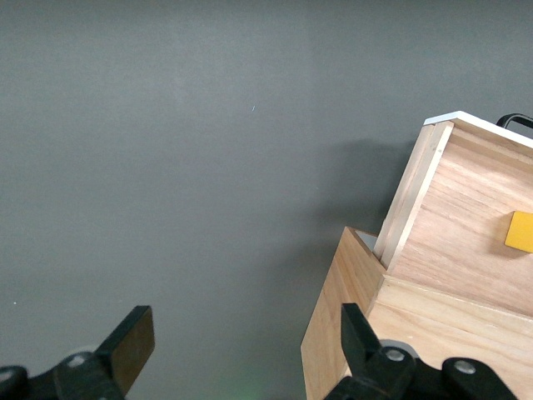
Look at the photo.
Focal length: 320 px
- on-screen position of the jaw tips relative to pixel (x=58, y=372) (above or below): above
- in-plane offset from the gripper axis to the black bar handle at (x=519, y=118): 32 cm right; 15 cm up
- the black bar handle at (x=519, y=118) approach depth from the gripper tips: 25 cm
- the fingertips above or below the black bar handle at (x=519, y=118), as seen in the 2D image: below
